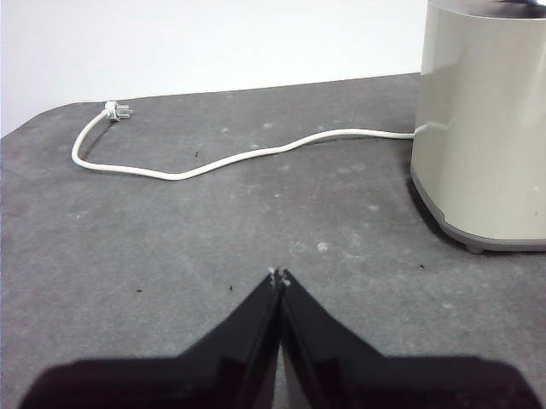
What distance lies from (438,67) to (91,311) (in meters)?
0.316

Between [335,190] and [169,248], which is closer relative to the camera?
[169,248]

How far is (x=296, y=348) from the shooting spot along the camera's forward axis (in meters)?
0.090

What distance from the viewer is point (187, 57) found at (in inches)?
28.36

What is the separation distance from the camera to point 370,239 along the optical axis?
0.330 meters

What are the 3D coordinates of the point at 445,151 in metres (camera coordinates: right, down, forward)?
(0.125, -0.040, 0.292)

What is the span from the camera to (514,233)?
27.5cm

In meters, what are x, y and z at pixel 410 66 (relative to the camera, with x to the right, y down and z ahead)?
(0.252, -0.266, 0.749)

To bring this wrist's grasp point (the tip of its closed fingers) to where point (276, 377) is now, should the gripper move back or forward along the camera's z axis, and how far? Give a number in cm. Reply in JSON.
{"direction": "forward", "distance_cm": 9.9}

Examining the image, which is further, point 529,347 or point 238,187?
point 238,187

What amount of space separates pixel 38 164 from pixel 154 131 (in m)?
0.162

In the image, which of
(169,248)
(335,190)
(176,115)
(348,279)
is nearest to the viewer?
(348,279)

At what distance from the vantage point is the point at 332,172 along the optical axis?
1.432 feet

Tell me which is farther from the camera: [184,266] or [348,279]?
[184,266]

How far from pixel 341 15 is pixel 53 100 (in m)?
0.567

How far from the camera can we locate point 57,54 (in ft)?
2.315

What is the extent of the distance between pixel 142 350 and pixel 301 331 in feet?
0.673

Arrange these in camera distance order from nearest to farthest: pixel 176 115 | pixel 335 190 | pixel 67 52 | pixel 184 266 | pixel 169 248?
pixel 184 266
pixel 169 248
pixel 335 190
pixel 176 115
pixel 67 52

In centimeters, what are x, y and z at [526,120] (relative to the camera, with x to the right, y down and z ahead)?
(14.7, -5.0, 23.1)

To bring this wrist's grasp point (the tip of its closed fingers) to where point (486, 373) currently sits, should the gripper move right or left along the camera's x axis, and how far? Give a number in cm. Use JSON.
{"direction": "right", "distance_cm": 2.9}

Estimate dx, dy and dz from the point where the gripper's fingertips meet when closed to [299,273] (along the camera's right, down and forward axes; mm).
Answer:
(16, 27, 171)

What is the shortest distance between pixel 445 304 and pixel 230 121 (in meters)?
0.438

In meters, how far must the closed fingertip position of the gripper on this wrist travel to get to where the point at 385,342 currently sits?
0.143

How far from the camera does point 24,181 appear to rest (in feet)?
1.605

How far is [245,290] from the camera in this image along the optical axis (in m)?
0.294

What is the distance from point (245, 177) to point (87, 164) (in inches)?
8.37

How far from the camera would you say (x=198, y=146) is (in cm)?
53.1
